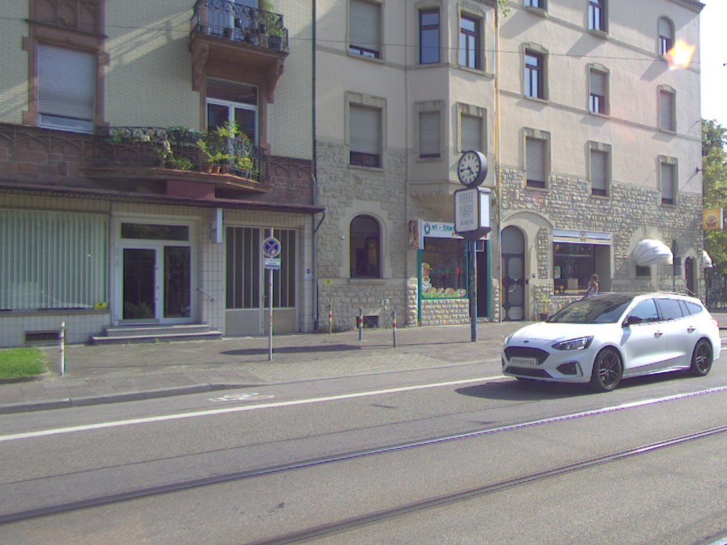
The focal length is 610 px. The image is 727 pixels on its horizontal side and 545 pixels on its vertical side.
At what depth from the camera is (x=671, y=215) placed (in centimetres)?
2789

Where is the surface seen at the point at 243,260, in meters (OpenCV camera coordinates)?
(-3.43, -0.32, 18.41)

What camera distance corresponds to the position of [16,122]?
15662 millimetres

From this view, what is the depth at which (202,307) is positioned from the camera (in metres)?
17.6

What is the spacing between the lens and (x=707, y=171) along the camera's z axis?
35.8 meters

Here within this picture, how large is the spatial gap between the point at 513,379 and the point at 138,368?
6.70 meters

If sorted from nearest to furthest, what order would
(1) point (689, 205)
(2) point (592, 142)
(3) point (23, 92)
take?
(3) point (23, 92), (2) point (592, 142), (1) point (689, 205)

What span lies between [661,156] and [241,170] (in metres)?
20.5

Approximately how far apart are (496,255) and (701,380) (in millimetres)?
13946

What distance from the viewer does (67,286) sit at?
639 inches

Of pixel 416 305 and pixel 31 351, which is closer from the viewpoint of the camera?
pixel 31 351

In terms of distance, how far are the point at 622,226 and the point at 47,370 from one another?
2286cm

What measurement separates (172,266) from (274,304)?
412 cm

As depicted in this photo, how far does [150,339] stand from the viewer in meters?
15.9

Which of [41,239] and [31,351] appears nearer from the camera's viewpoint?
[31,351]

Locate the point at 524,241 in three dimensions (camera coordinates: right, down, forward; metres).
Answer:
(6.33, -1.18, 23.32)

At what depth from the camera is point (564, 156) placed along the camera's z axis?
24.5 metres

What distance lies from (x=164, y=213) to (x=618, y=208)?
61.9ft

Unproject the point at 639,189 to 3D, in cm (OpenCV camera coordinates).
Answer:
(1280, -374, 2675)

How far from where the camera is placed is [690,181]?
94.2 ft

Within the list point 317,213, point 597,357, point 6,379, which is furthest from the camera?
point 317,213

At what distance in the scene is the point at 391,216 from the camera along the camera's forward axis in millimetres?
20459

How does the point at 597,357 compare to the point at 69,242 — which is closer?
the point at 597,357
